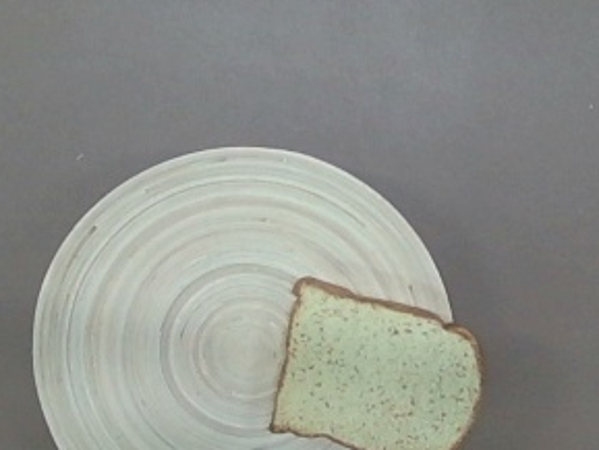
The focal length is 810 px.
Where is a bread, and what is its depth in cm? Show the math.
Location: (382, 378)
Opposite edges: (286, 353), (479, 401)
Span in the image = sqrt((479 - 286)**2 + (401 - 353)**2) = 199 px
Physical span ~ 13.9 cm
Distance = focal length * physical span / span in the image = 810 * 13.9 / 199 = 56.6 cm
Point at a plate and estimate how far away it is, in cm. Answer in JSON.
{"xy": [166, 295], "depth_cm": 58.8}
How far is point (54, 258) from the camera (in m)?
0.553
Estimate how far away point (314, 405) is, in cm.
57.9
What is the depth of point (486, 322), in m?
0.606
